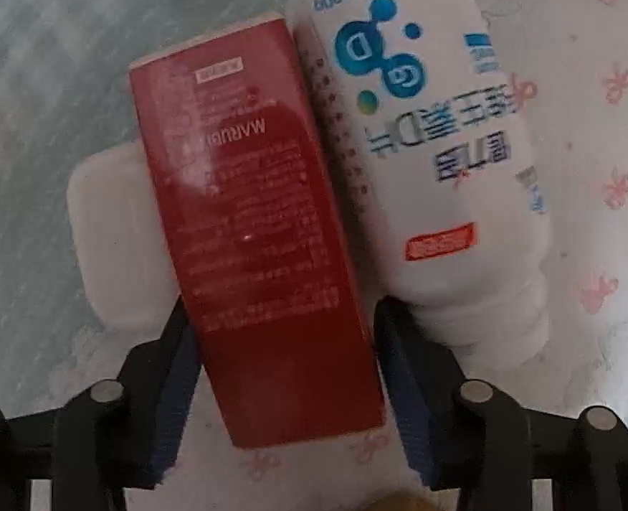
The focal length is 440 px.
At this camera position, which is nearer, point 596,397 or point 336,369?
point 336,369

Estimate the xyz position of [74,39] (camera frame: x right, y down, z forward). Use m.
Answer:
(-0.078, -0.068, 0.114)

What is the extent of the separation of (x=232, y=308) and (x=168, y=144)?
0.040 meters

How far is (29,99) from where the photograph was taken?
0.117 meters

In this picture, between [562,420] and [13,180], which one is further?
[13,180]

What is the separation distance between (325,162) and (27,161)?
0.101 m

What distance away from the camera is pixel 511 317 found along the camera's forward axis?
3.57 inches

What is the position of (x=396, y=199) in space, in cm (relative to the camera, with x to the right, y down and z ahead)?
(1.7, -1.1, 8.8)

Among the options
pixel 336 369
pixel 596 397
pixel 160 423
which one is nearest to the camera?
pixel 160 423

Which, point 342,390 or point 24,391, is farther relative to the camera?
point 24,391

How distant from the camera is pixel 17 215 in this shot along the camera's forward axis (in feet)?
0.406

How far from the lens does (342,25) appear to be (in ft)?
0.262

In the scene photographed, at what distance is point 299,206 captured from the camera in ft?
0.309

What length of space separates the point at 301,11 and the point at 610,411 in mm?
108

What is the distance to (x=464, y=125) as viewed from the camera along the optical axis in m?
0.079

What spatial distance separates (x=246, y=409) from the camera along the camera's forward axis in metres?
0.106

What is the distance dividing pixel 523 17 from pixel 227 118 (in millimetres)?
94

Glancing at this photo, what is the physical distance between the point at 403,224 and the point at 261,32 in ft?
0.169

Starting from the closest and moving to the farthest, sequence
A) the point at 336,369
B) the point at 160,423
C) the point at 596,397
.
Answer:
the point at 160,423
the point at 336,369
the point at 596,397

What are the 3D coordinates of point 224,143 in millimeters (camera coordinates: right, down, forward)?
(-20, -24, 92)

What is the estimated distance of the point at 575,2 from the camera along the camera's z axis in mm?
105

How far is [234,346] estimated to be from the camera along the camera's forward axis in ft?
0.335

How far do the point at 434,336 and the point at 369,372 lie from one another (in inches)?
0.70
